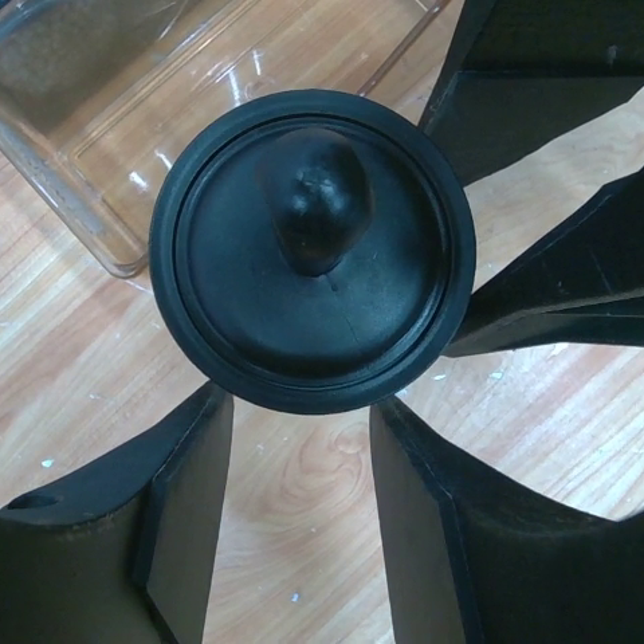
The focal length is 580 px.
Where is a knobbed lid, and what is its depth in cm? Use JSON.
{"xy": [314, 227], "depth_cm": 7.1}
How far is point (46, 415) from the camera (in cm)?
21.2
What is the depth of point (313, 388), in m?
0.103
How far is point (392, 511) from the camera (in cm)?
11.0
